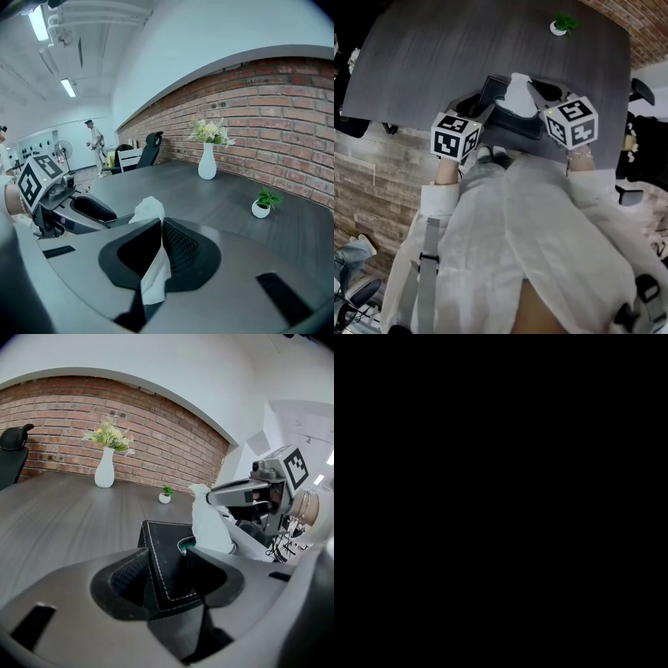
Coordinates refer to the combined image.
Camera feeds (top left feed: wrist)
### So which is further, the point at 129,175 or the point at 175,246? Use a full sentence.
From the camera's viewpoint, the farther of the point at 129,175 and the point at 175,246 is the point at 129,175.

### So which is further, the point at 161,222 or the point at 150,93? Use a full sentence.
From the camera's viewpoint, the farther of the point at 161,222 and the point at 150,93 is the point at 150,93.

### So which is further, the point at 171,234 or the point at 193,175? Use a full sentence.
From the camera's viewpoint, the farther of the point at 171,234 and the point at 193,175 is the point at 193,175.

